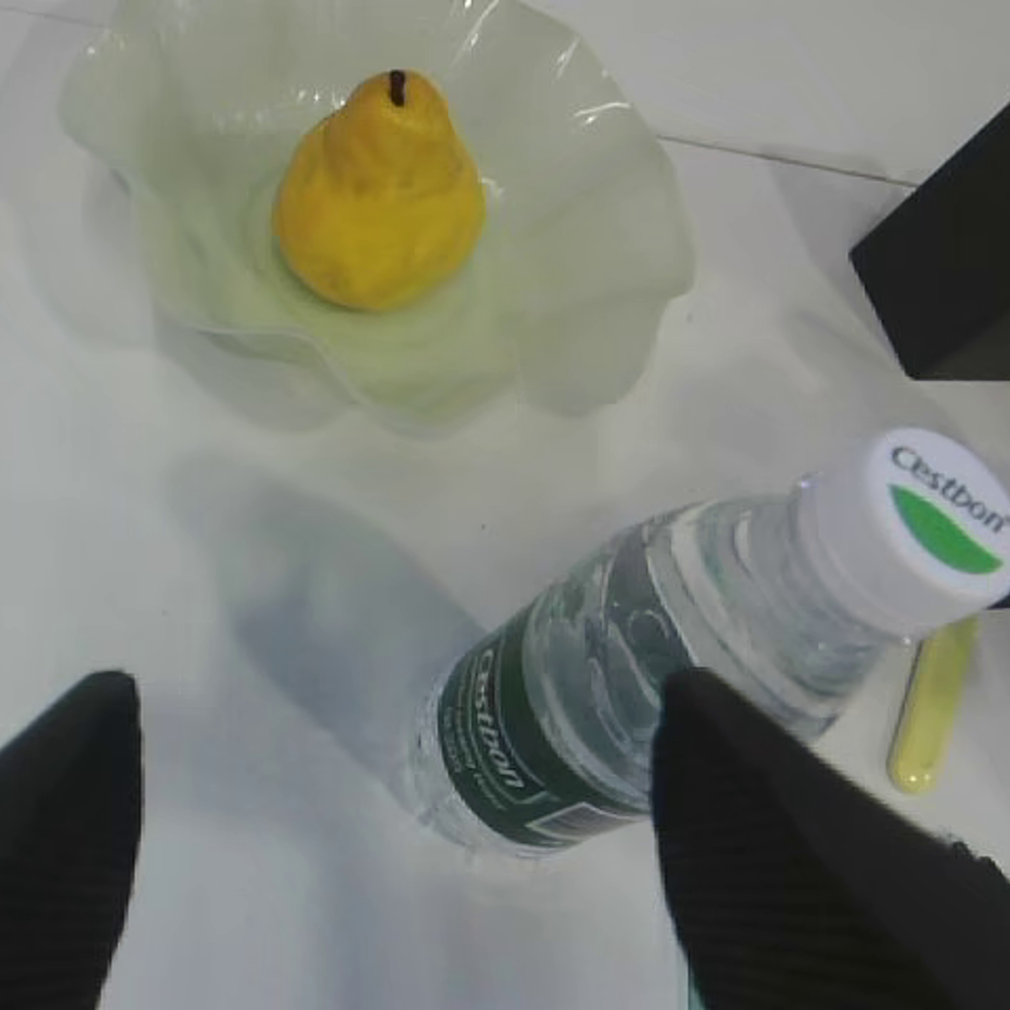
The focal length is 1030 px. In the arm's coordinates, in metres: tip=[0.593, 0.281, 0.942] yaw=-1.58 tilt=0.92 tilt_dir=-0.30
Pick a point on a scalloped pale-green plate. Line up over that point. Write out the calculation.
Scalloped pale-green plate: at (592, 272)
Spot straight below the gripper: (143, 906)
Gap right in the image ≈ 0.140 m
Gap up in the image ≈ 0.230 m
Image right, in the arm's axes = (cos(yaw), sin(yaw)) = (cos(-1.58), sin(-1.58)) = (-0.009, -1.000)
Image up, in the arm's axes = (-sin(yaw), cos(yaw)) = (1.000, -0.009)
Move = gap right · image right + gap up · image up = 0.140 · (-0.009, -1.000) + 0.230 · (1.000, -0.009) = (0.229, -0.142) m
Goal = tip + move = (0.593, 0.281) + (0.229, -0.142) = (0.822, 0.139) m
Distance to move = √(0.229² + (-0.142)²) = 0.269 m
Lined up before moving (within 0.02 m)? 0.269 ≥ 0.02, so no
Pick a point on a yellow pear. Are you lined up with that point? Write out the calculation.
Yellow pear: at (377, 192)
Spot straight below the gripper: (143, 906)
Gap right in the image ≈ 0.039 m
Gap up in the image ≈ 0.205 m
Image right, in the arm's axes = (cos(yaw), sin(yaw)) = (cos(-1.58), sin(-1.58)) = (-0.009, -1.000)
Image up, in the arm's axes = (-sin(yaw), cos(yaw)) = (1.000, -0.009)
Move = gap right · image right + gap up · image up = 0.039 · (-0.009, -1.000) + 0.205 · (1.000, -0.009) = (0.205, -0.041) m
Goal = tip + move = (0.593, 0.281) + (0.205, -0.041) = (0.798, 0.240) m
Distance to move = √(0.205² + (-0.041)²) = 0.209 m
Lined up (within 0.02 m)? 0.209 ≥ 0.02, so no
